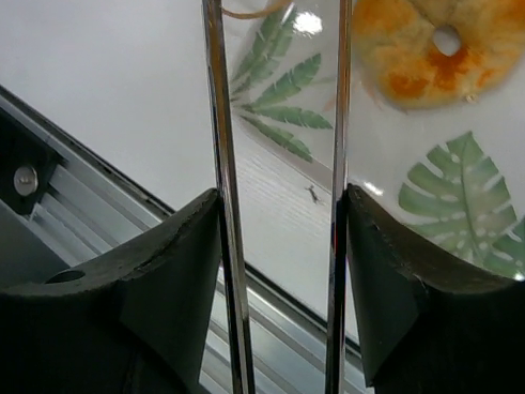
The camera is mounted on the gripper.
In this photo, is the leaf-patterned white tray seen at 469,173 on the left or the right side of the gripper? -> right
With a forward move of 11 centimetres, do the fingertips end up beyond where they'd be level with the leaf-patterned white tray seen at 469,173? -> yes
